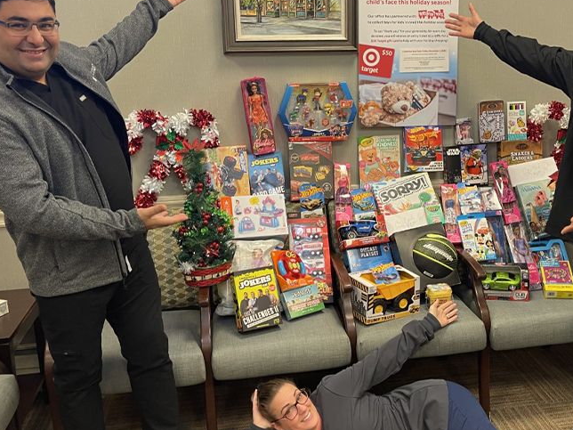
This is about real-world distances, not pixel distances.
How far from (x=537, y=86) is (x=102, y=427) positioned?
8.34ft

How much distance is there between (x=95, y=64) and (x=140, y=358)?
1026mm

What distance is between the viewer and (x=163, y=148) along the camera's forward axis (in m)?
2.99

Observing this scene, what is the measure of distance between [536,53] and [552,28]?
724mm

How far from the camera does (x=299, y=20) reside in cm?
293

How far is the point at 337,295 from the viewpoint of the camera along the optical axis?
2.86m

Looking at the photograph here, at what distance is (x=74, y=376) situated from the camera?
214cm

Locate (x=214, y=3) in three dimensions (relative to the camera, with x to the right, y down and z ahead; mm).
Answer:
(-318, -950, 2886)

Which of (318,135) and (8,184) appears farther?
(318,135)

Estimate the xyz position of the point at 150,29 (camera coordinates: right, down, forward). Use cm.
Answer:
(-50, -69, 240)

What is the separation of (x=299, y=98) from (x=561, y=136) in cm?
131

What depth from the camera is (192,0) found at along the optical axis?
113 inches

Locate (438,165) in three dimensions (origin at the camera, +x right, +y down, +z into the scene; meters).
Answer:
(0.76, -0.25, 3.14)

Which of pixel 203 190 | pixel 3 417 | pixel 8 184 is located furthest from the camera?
pixel 203 190

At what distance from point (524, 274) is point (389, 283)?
642mm

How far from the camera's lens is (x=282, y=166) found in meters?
3.08

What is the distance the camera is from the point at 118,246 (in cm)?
205

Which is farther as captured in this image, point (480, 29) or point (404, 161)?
point (404, 161)

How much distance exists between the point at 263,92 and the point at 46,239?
133cm

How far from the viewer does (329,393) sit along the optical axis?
92.0 inches

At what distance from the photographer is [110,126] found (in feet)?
6.94

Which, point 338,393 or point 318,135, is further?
point 318,135

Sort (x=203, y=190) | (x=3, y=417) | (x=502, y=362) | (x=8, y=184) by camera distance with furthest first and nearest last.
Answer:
(x=502, y=362) → (x=203, y=190) → (x=3, y=417) → (x=8, y=184)
